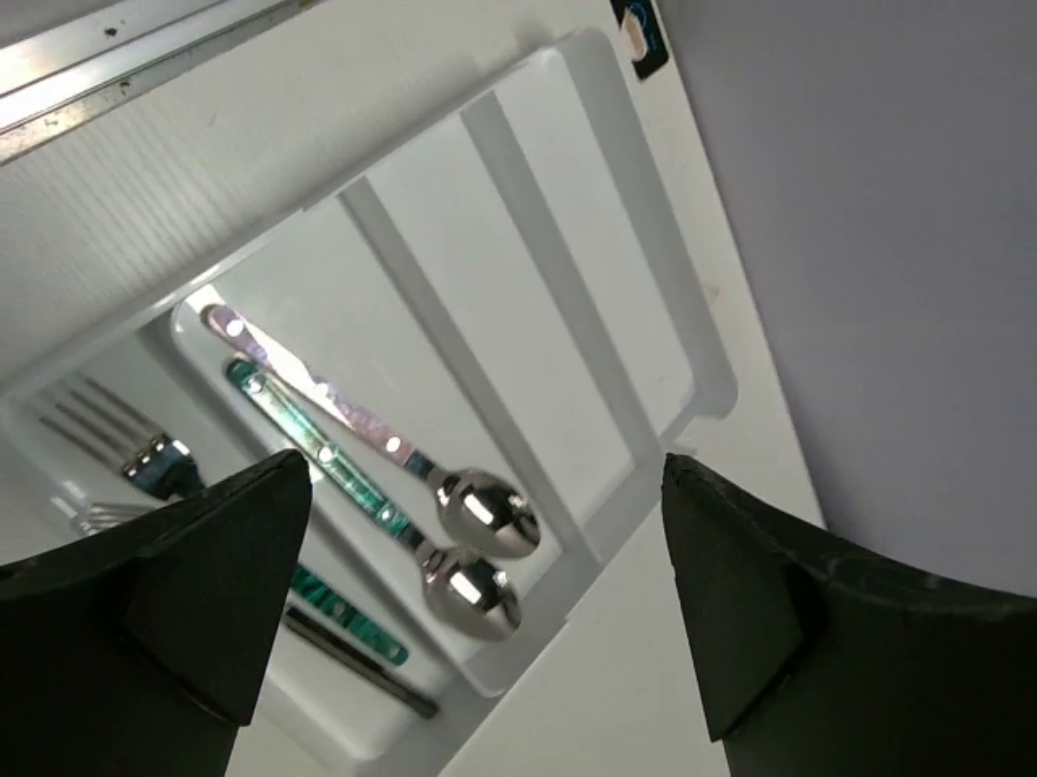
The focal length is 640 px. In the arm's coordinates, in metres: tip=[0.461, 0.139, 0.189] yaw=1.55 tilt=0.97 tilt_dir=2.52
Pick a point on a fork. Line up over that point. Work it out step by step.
Fork: pixel (91, 420)
Going straight down, the gripper lands at: (257, 392)
Offset right in the picture ≈ -0.063 m
Offset up in the picture ≈ -0.005 m
Picture right, in the arm's axes = (cos(yaw), sin(yaw)) = (cos(1.55), sin(1.55)) = (0.021, 1.000)
Picture up, in the arm's axes = (-sin(yaw), cos(yaw)) = (-1.000, 0.021)
Move = offset right × picture right + offset up × picture up = -0.063 × (0.021, 1.000) + (-0.005) × (-1.000, 0.021) = (0.004, -0.063) m
Goal = tip + move = (0.461, 0.139) + (0.004, -0.063) = (0.465, 0.076) m
Distance to move = √(0.004² + (-0.063)²) = 0.063 m
Lined up before moving (within 0.02 m)? 0.063 ≥ 0.02, so no
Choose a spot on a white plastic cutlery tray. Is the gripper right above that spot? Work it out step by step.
White plastic cutlery tray: pixel (491, 284)
Going straight down, the gripper lands at: (257, 392)
Offset right in the picture ≈ 0.126 m
Offset up in the picture ≈ 0.050 m
Picture right, in the arm's axes = (cos(yaw), sin(yaw)) = (cos(1.55), sin(1.55)) = (0.021, 1.000)
Picture up, in the arm's axes = (-sin(yaw), cos(yaw)) = (-1.000, 0.021)
Move = offset right × picture right + offset up × picture up = 0.126 × (0.021, 1.000) + 0.050 × (-1.000, 0.021) = (-0.047, 0.127) m
Goal = tip + move = (0.461, 0.139) + (-0.047, 0.127) = (0.414, 0.266) m
Distance to move = √((-0.047)² + 0.127²) = 0.135 m
Lined up (within 0.02 m)? 0.135 ≥ 0.02, so no
